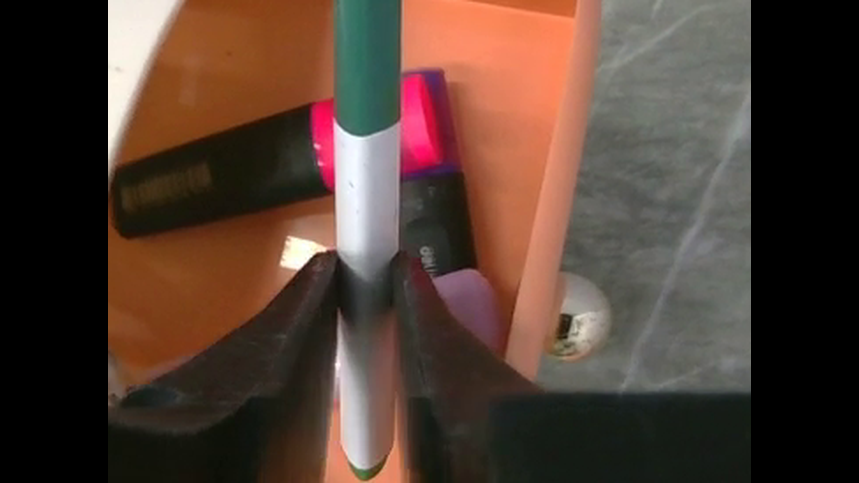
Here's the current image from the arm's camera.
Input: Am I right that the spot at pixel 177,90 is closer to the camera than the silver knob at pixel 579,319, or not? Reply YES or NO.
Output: NO
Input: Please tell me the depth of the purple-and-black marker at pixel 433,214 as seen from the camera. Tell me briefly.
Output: Approximately 199 mm.
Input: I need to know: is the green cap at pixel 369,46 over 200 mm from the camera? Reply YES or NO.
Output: NO
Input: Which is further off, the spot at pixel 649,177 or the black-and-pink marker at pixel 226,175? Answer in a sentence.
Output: The spot at pixel 649,177 is further.
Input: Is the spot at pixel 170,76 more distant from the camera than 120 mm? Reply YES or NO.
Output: YES
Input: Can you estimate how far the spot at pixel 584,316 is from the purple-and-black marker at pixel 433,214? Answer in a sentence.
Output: They're about 51 mm apart.
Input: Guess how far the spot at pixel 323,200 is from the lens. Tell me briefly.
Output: About 212 mm from the camera.
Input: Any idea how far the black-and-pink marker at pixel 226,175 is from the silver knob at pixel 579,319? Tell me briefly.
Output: About 105 mm, straight-line.
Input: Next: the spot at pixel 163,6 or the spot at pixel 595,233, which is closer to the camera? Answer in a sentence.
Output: It looks like the spot at pixel 163,6 is nearer.
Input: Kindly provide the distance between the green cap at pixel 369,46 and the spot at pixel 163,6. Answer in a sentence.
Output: I'd say 70 mm.
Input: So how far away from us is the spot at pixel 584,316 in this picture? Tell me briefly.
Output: About 175 mm from the camera.
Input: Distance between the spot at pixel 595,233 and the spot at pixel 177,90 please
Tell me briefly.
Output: roughly 239 mm
